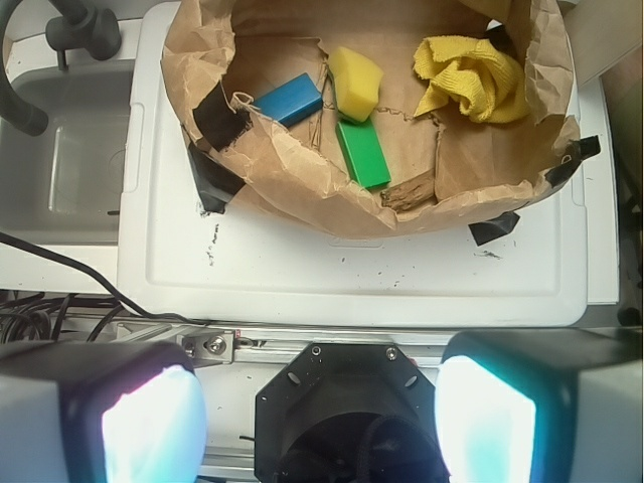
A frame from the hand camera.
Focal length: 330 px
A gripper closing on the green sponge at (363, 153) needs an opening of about 3 cm.
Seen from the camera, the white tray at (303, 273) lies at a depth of 28 cm.
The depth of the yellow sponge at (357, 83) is 25 cm.
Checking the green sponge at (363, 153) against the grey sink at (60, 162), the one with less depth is the green sponge.
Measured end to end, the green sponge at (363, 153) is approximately 6 cm.
